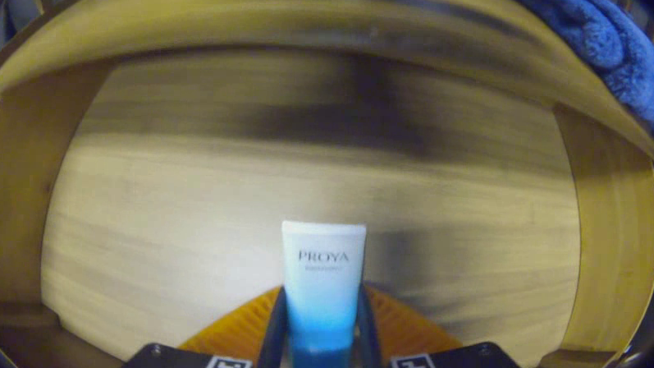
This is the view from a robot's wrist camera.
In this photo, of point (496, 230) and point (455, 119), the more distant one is point (455, 119).
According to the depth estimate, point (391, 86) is 20.3 cm from the camera.
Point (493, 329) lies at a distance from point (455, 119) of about 19.1 cm.
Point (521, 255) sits 16.1 cm from the camera.
